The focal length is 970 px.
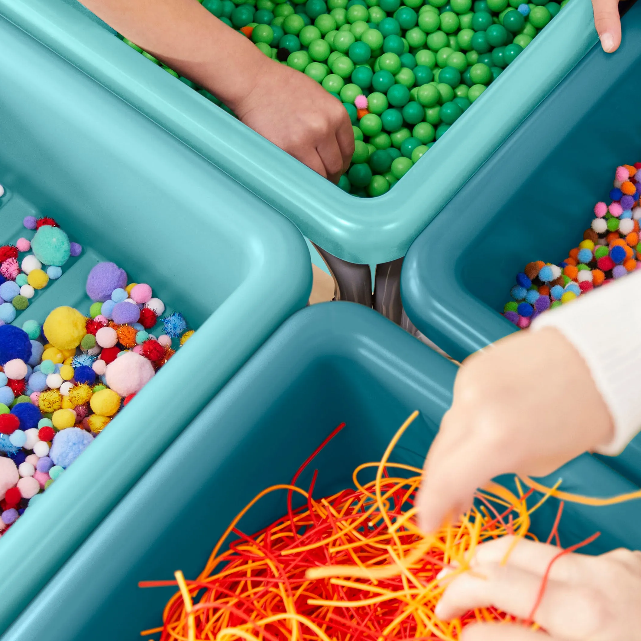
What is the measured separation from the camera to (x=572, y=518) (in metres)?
0.64

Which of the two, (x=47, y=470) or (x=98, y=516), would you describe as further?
(x=47, y=470)

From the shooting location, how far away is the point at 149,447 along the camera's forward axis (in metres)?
0.67

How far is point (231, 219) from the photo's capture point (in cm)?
75

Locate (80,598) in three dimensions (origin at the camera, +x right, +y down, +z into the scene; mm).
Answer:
(-151, 175, 614)

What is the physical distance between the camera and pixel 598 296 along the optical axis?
470 mm

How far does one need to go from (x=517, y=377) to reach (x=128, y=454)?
310 mm

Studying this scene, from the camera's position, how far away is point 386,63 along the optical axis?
98 centimetres

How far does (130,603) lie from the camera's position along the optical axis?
0.65 metres

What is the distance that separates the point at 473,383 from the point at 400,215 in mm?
302

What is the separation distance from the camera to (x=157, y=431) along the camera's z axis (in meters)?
0.67

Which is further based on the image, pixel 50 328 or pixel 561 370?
pixel 50 328

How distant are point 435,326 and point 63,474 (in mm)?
279

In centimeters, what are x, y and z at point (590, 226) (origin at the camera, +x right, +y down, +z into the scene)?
(26, -9, 93)

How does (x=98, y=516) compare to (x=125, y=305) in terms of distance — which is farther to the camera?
(x=125, y=305)

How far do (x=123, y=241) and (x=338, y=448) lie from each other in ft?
0.99

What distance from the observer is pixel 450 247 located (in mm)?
734

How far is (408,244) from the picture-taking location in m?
0.75

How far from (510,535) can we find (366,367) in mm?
161

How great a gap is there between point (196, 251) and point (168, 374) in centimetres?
17

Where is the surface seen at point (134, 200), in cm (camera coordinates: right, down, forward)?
(-16, -10, 84)

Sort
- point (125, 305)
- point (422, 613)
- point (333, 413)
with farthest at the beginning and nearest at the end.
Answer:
1. point (125, 305)
2. point (333, 413)
3. point (422, 613)

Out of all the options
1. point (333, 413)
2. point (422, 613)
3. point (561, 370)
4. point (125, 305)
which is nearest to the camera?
point (561, 370)
